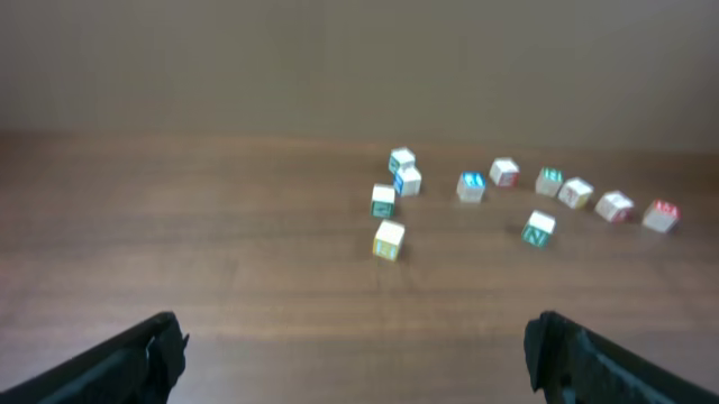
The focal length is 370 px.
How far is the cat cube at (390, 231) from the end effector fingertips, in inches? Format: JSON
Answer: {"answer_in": 13.8}
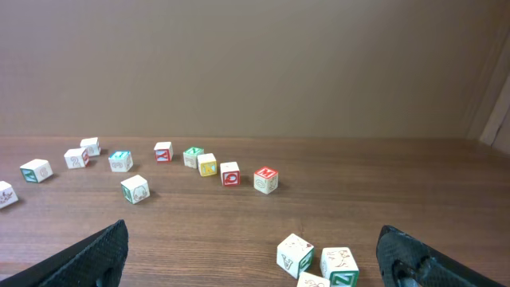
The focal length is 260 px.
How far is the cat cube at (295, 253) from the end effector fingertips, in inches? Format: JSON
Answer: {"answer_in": 8.4}
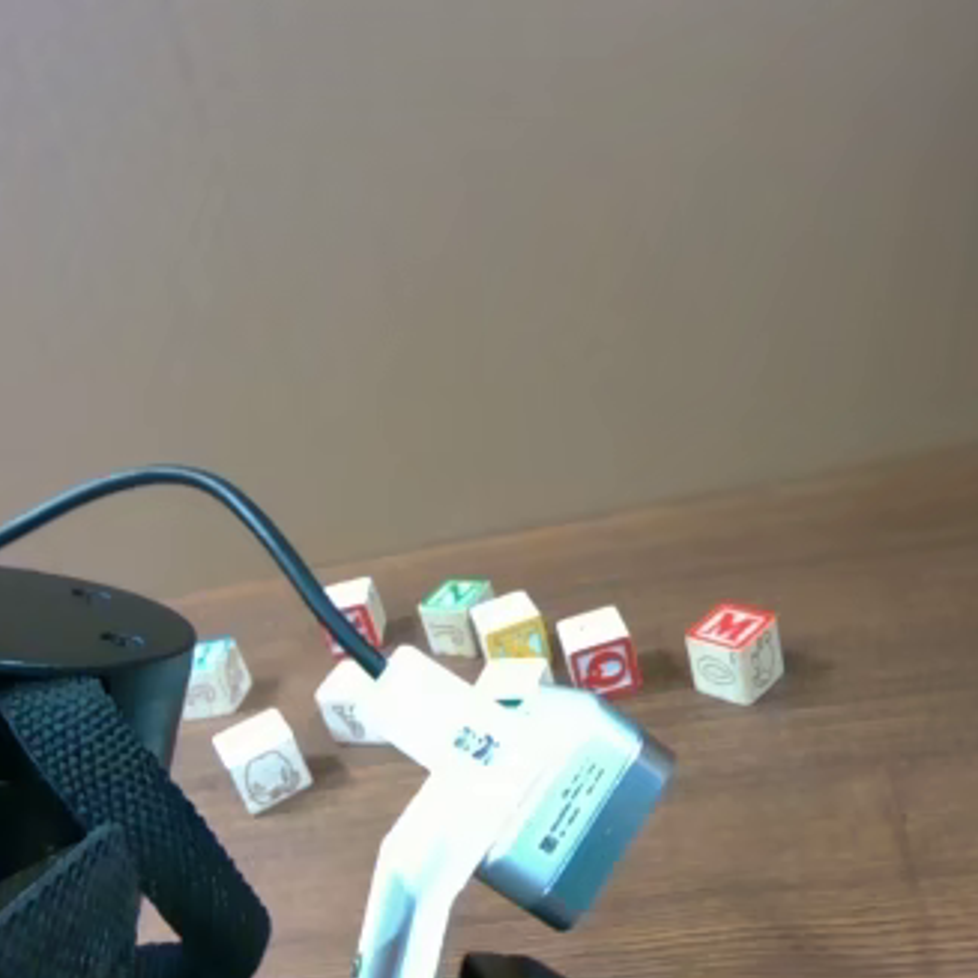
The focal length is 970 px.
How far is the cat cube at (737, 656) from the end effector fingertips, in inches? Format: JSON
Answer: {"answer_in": 13.0}
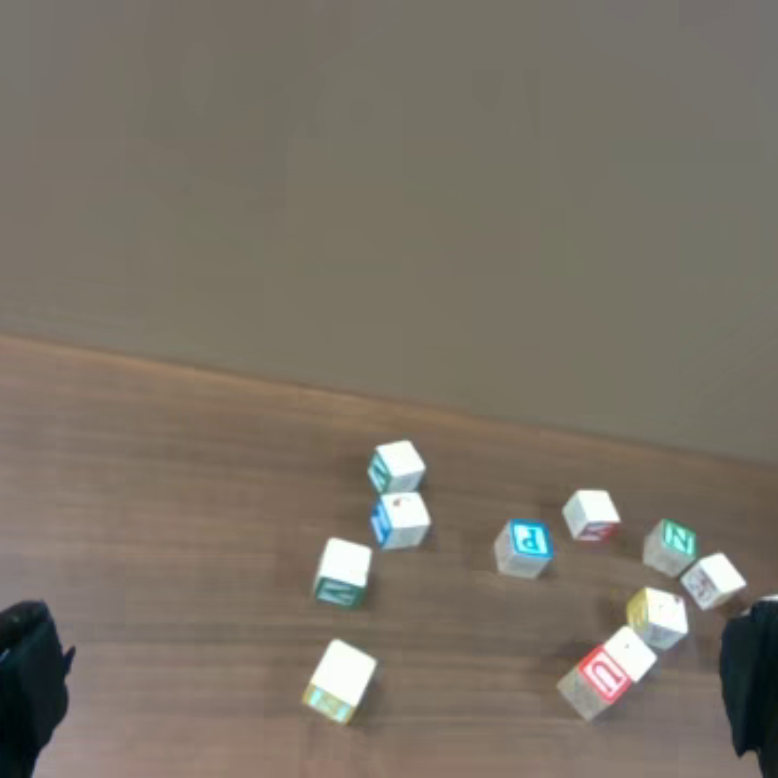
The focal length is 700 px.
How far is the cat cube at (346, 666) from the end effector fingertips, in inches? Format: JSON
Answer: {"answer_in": 13.5}
